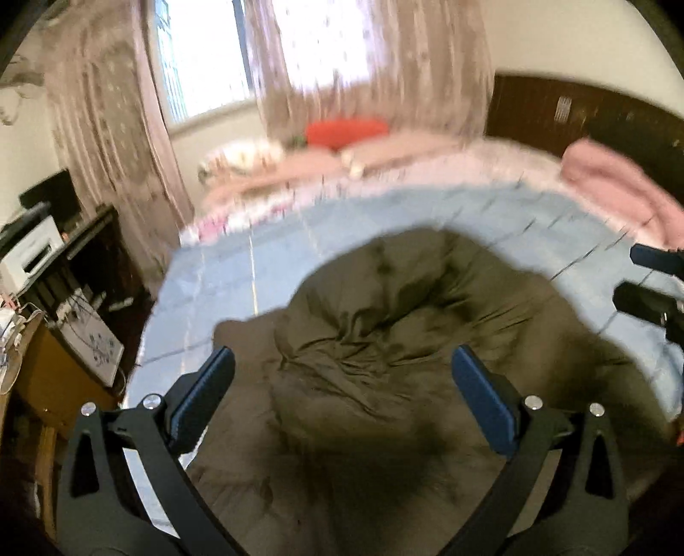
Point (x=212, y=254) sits 0.71 m from the camera.
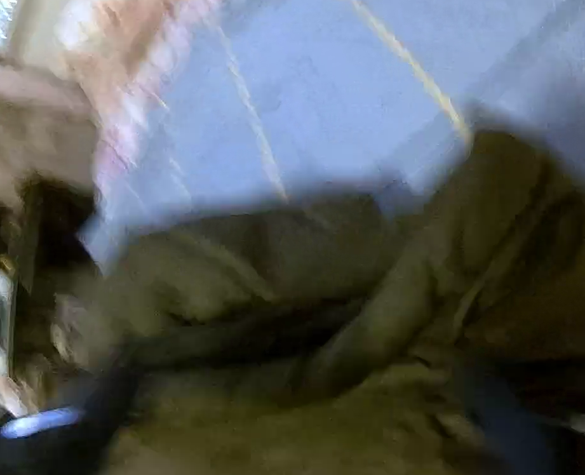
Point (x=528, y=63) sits 0.18 m from the camera.
